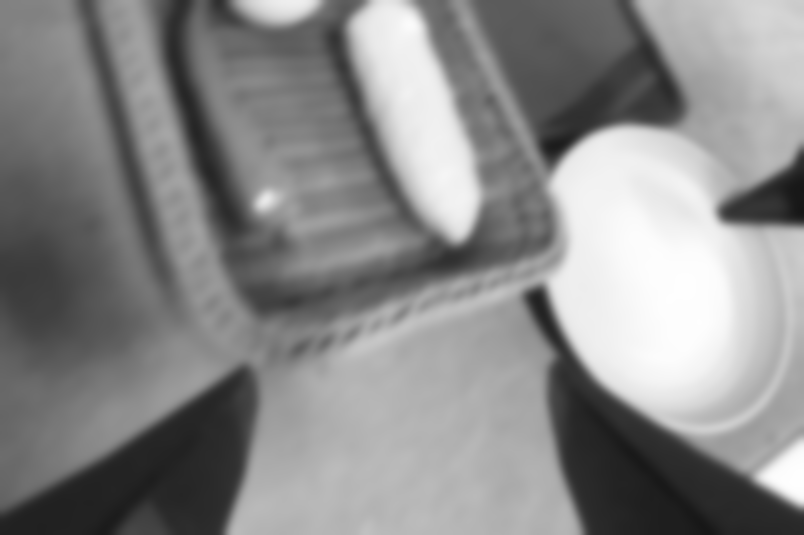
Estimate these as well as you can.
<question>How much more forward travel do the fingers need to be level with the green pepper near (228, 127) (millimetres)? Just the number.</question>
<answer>177</answer>
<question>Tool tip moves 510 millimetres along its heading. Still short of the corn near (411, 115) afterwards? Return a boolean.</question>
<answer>False</answer>
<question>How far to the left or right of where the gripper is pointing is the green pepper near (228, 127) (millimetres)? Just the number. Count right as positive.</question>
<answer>-83</answer>
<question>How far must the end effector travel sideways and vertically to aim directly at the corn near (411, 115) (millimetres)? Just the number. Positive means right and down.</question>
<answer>[+2, -18]</answer>
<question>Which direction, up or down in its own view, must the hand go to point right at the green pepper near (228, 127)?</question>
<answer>up</answer>
